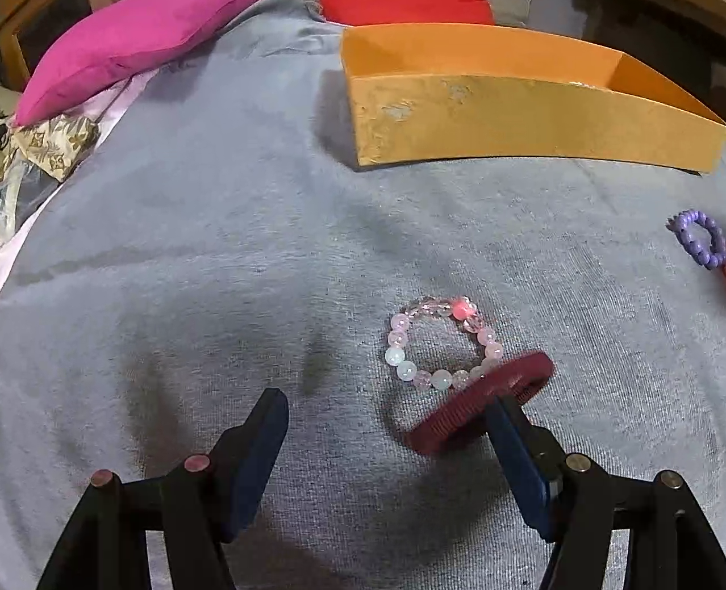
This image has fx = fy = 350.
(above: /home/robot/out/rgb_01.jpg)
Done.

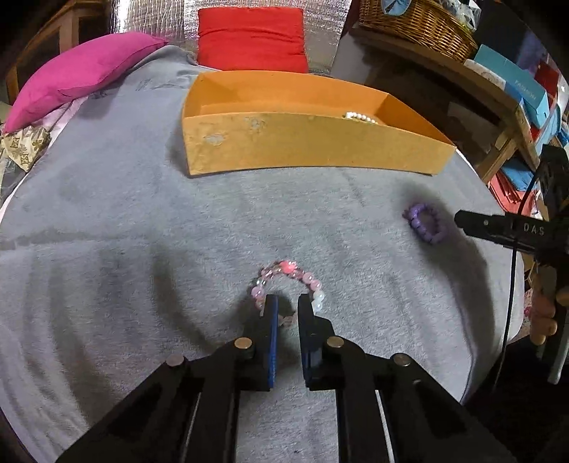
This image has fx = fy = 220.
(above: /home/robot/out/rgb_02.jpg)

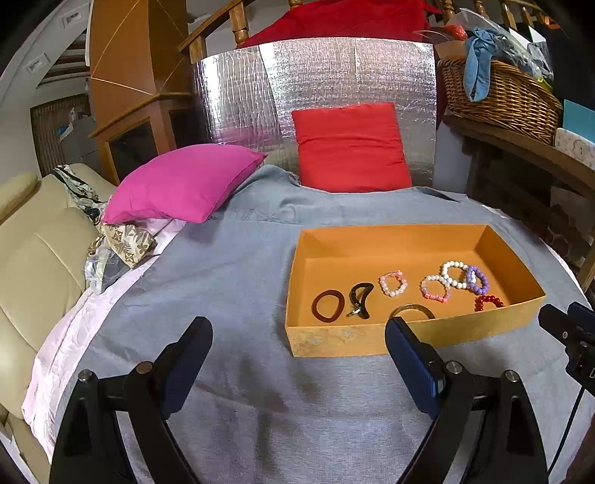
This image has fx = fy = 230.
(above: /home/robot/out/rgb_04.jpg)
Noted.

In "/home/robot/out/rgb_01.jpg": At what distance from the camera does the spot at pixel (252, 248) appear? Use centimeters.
Judging by eye, the spot at pixel (252, 248) is 18.6 cm from the camera.
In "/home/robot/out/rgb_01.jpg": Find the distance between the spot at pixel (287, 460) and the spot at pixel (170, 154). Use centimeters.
As the crow flies, the spot at pixel (287, 460) to the spot at pixel (170, 154) is 29.5 cm.
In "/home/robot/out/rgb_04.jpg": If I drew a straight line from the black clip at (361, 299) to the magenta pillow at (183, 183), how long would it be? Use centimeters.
The distance of the black clip at (361, 299) from the magenta pillow at (183, 183) is about 40.9 cm.
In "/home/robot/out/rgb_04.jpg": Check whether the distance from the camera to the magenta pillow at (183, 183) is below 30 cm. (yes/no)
no
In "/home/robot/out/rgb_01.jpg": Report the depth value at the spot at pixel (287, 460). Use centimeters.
The distance from the camera to the spot at pixel (287, 460) comes out to 12.0 cm.
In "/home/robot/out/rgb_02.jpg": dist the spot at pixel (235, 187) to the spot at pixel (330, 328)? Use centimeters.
A straight line from the spot at pixel (235, 187) to the spot at pixel (330, 328) would be 14.8 cm long.
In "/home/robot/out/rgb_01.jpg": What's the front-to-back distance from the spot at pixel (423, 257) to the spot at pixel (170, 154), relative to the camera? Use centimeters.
The camera's distance to the spot at pixel (170, 154) is greater than its distance to the spot at pixel (423, 257) by 10.6 cm.
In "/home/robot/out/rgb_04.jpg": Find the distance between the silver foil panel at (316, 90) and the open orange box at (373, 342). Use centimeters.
Measured in 3D, the distance from the silver foil panel at (316, 90) to the open orange box at (373, 342) is 90.2 cm.
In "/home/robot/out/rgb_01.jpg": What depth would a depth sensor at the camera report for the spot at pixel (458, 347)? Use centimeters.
The photo places the spot at pixel (458, 347) at a depth of 13.9 cm.
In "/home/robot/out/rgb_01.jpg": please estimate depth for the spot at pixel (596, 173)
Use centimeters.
The spot at pixel (596, 173) is at a depth of 20.1 cm.
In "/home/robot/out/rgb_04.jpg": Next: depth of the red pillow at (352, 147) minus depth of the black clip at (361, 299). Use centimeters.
The difference in camera distance, the red pillow at (352, 147) minus the black clip at (361, 299), is 44.8 cm.
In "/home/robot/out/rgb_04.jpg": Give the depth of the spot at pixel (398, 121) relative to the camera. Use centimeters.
The z-distance from the camera to the spot at pixel (398, 121) is 80.9 cm.
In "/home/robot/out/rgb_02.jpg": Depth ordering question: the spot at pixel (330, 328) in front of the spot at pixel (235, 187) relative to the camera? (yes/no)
yes
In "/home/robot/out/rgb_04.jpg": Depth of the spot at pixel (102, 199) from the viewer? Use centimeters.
The spot at pixel (102, 199) is at a depth of 64.0 cm.
